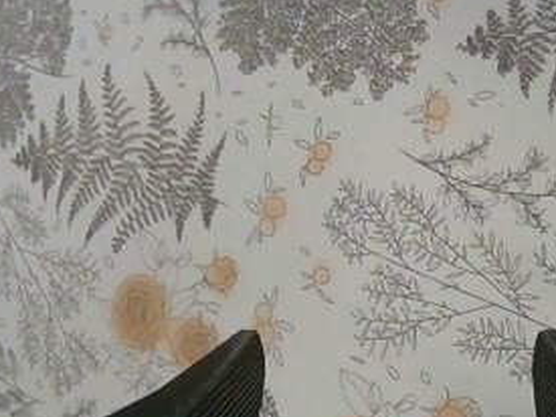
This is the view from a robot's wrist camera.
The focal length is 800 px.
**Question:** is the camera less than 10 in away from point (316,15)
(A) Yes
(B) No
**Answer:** B

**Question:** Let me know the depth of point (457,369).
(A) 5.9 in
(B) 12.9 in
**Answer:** B

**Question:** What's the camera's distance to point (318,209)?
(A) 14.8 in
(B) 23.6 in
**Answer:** A

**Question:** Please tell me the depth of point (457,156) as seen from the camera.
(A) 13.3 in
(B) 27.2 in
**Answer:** A

